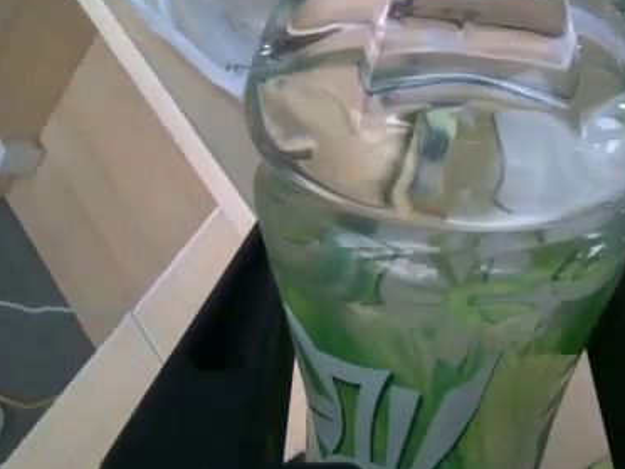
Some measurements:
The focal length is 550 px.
<question>I'd like to know which is nearer the camera: point (108, 19) or point (68, 461). Return JSON.</question>
<answer>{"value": "point (108, 19)"}</answer>
<question>does point (29, 0) sit further than 55 centimetres away from the lens
Return JSON.</question>
<answer>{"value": true}</answer>
<question>Which of point (99, 210) and point (111, 26) is the camera farther from? Return JSON.</question>
<answer>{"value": "point (99, 210)"}</answer>
<question>What's the camera's distance to point (73, 170)? (in centimeters) Return JSON.</question>
<answer>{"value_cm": 143}</answer>
<question>Based on this photo, what's the distance between point (68, 461) and point (19, 199)? (in centimeters) Return JSON.</question>
<answer>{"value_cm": 114}</answer>
